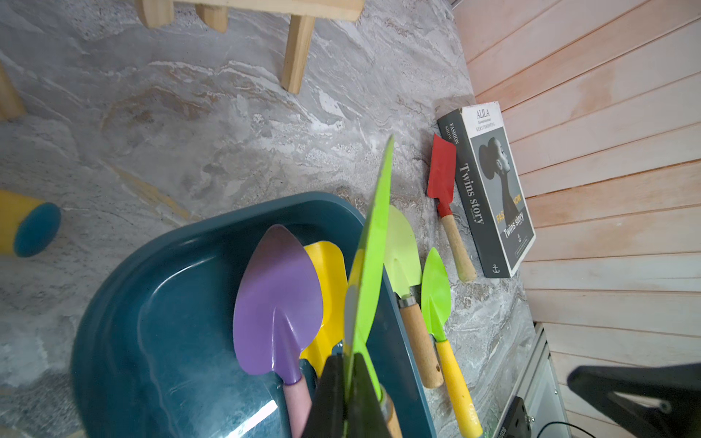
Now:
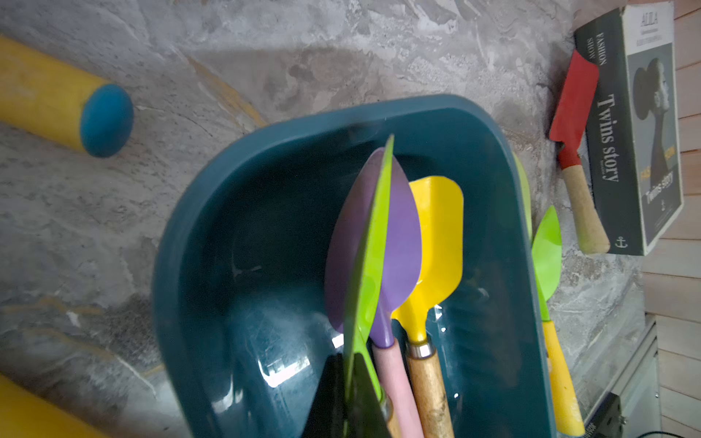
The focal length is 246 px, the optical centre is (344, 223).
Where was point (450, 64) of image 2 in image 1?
[340, 151]
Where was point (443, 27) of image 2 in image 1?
[332, 126]
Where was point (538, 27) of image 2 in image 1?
[409, 120]
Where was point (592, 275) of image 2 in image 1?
[481, 297]
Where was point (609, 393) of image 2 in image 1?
[515, 397]
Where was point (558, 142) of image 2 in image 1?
[435, 198]
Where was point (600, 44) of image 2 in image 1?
[452, 130]
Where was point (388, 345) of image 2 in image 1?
[294, 381]
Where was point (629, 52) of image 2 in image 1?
[471, 135]
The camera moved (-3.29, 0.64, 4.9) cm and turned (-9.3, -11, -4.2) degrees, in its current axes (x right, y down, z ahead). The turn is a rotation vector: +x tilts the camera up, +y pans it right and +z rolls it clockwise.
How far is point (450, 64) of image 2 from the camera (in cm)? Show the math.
Match in image 1: (340, 151)
Lens distortion: small, but non-square pixels can throw off triangulation
Depth by eye ≈ 19.7 cm
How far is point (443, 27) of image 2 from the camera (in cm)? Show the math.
Match in image 1: (332, 126)
Lens distortion: small, but non-square pixels can throw off triangulation
Depth by eye ≈ 19.2 cm
